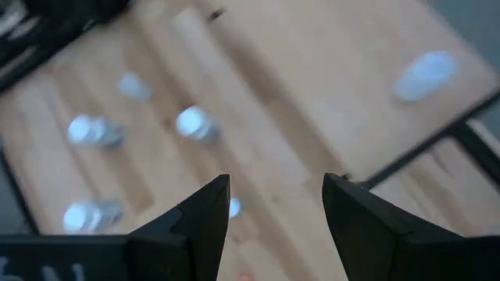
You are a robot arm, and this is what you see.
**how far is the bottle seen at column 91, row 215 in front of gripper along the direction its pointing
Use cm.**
24.7 cm

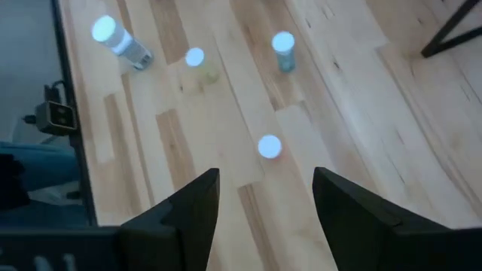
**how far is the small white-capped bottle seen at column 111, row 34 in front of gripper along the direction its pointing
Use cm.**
27.0 cm

